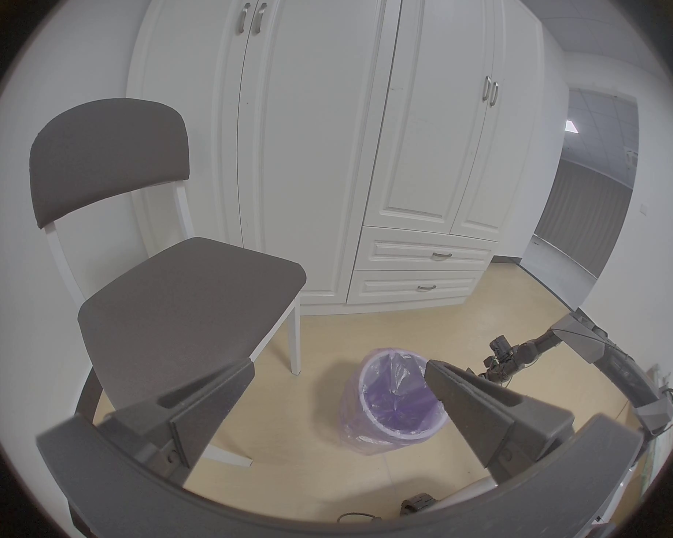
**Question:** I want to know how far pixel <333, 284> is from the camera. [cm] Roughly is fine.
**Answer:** 76

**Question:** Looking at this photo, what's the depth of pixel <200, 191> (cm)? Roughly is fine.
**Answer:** 47

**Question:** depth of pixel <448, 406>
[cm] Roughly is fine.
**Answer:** 6

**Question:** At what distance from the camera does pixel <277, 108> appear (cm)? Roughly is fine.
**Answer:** 40

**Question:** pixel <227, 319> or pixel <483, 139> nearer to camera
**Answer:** pixel <227, 319>

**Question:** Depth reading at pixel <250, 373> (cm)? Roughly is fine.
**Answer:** 9

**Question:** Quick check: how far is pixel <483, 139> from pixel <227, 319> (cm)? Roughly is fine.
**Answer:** 94

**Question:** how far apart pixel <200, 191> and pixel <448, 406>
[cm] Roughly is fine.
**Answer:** 68

